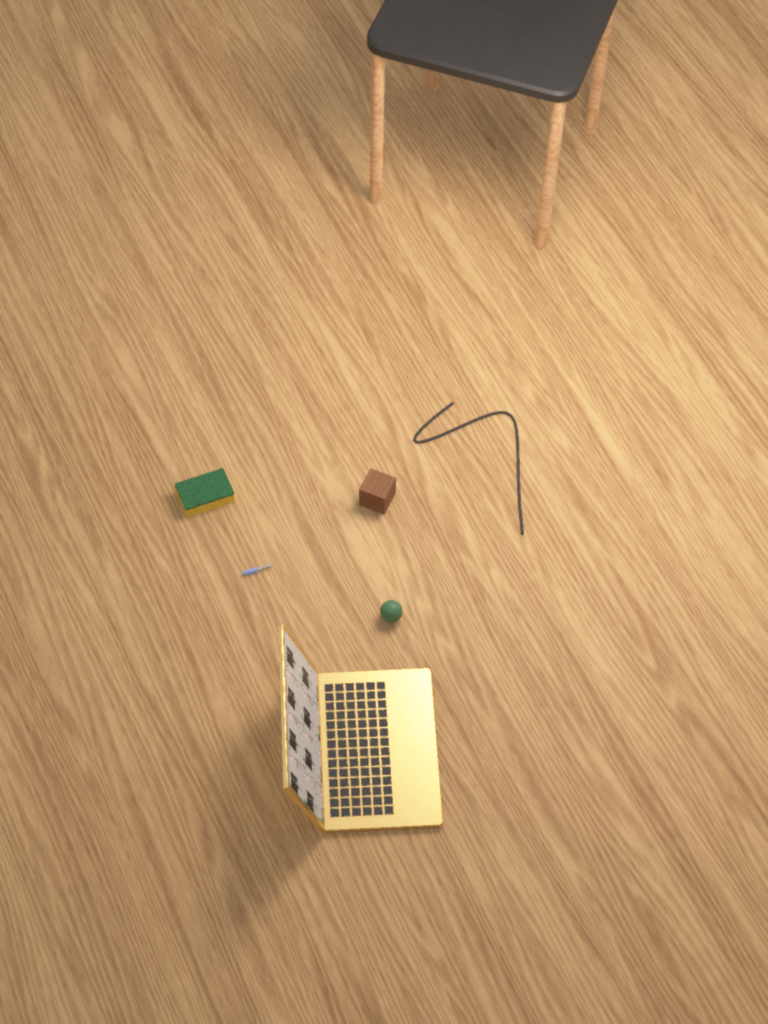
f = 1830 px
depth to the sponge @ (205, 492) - 3.54 m
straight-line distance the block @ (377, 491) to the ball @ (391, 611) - 0.26 m
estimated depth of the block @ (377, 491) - 3.52 m
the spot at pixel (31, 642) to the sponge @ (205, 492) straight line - 0.44 m
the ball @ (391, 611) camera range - 3.39 m
